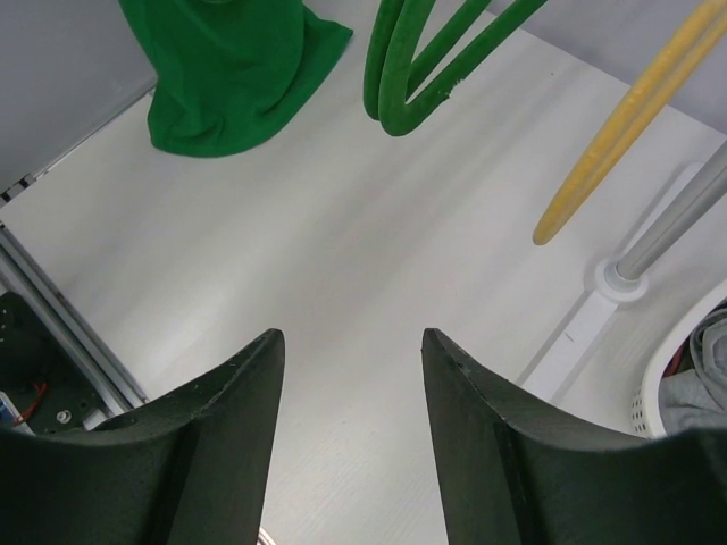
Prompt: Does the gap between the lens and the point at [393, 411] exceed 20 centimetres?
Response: Yes.

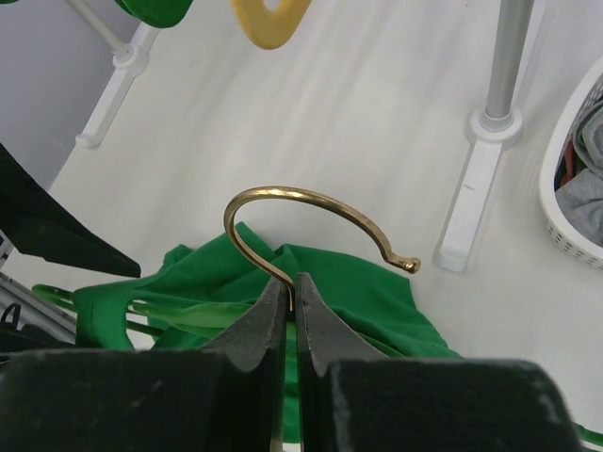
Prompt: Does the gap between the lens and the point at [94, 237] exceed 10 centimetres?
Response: Yes.

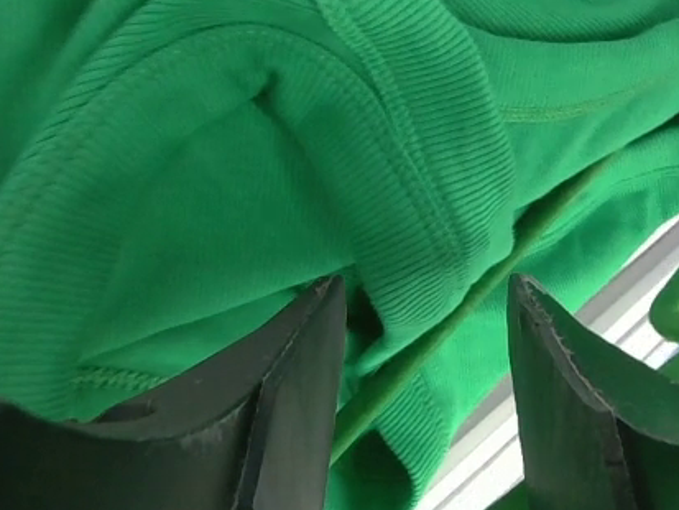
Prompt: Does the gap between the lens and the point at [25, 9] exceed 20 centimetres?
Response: No.

